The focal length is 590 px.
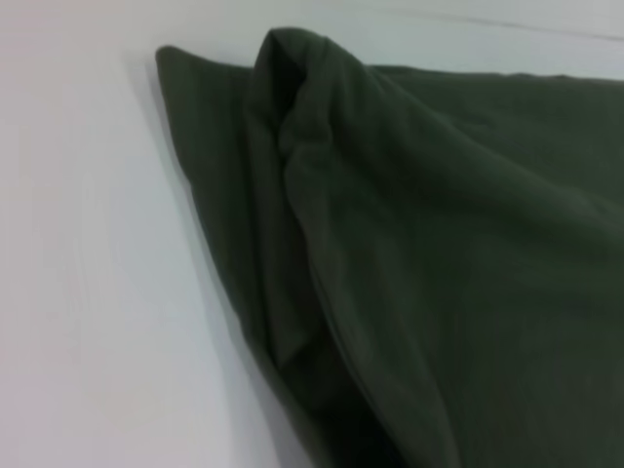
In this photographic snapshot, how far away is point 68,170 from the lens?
0.224 metres

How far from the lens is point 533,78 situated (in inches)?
14.67

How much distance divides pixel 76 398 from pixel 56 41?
0.494ft

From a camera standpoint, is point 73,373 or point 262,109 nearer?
point 73,373

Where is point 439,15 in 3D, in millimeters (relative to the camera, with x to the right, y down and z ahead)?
(83, -139, 373)

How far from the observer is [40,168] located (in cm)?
22.0

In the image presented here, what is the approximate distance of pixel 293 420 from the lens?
0.210 m

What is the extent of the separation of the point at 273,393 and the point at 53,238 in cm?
9.5

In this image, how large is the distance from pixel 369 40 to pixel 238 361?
0.673 feet

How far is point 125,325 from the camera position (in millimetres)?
204

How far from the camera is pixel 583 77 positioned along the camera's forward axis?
40.6 centimetres

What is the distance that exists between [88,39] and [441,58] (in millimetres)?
200

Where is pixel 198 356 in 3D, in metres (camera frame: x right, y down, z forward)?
(-0.037, 0.042, 0.209)

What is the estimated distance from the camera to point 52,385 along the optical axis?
186 millimetres

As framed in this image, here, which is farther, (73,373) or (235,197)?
(235,197)

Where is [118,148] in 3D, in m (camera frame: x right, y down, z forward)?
(-0.074, -0.035, 0.237)

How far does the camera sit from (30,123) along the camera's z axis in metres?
0.228

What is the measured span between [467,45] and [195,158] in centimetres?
21.1

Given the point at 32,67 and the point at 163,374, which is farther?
the point at 32,67

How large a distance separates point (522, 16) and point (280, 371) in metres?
0.319

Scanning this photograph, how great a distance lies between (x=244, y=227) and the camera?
9.43 inches
